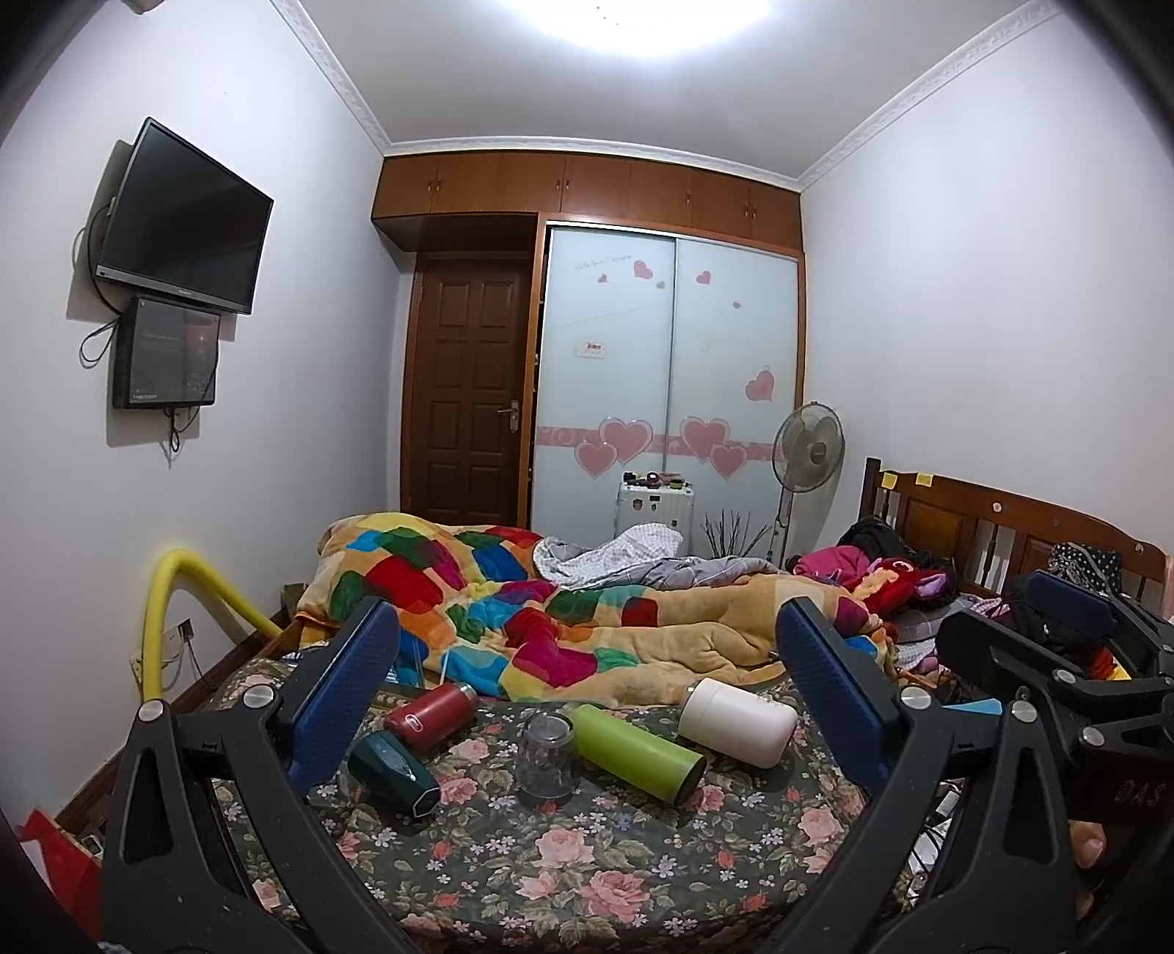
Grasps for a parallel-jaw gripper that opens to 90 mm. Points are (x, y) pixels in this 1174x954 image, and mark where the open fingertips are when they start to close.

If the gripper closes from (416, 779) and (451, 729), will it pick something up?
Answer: No

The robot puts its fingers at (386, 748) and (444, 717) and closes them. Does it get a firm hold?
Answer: No

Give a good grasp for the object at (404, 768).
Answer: [[381, 727], [437, 747]]

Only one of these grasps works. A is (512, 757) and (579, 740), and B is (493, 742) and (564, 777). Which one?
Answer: A

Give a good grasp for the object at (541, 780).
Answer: [[508, 750], [586, 751]]

